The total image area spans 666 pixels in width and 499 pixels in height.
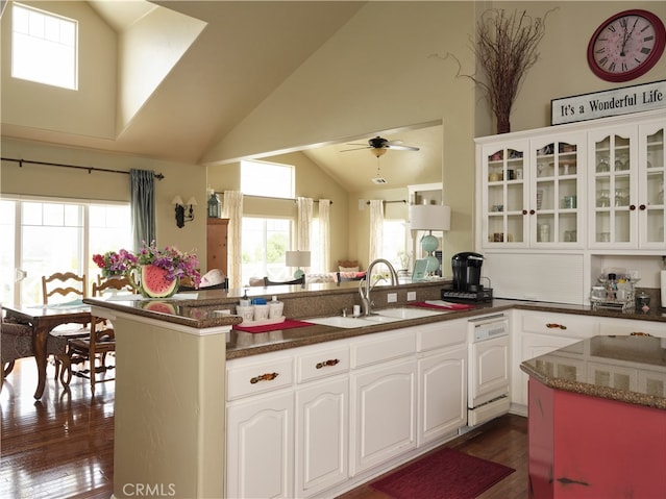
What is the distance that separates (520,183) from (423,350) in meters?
1.85

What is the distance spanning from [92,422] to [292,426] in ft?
6.98

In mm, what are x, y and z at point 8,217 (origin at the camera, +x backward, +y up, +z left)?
(-5996, 390, 3908)

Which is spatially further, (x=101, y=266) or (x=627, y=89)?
(x=627, y=89)

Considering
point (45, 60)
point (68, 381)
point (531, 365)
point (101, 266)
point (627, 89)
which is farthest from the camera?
point (45, 60)

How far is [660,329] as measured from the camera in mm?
3168

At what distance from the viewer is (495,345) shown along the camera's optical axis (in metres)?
3.55

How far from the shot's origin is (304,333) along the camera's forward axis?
241 centimetres

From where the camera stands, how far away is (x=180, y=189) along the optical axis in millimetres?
7272

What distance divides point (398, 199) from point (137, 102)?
6230 mm

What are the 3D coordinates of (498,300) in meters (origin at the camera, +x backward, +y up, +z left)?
(-4.03, -0.41, -1.35)

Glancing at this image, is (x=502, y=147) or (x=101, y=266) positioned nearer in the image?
(x=101, y=266)

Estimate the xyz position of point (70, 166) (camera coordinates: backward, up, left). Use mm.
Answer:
(-6234, 1045, 3293)

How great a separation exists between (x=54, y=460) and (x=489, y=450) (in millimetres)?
2651

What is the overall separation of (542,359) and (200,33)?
4.52 metres

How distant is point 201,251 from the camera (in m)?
7.53

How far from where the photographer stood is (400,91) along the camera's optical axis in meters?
4.66

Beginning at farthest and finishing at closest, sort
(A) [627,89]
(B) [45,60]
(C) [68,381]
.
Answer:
1. (B) [45,60]
2. (C) [68,381]
3. (A) [627,89]

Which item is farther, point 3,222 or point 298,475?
point 3,222

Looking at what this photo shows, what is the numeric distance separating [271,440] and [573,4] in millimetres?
3995

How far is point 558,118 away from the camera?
12.7 feet

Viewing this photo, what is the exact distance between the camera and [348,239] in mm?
11656

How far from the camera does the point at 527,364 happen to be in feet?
5.55
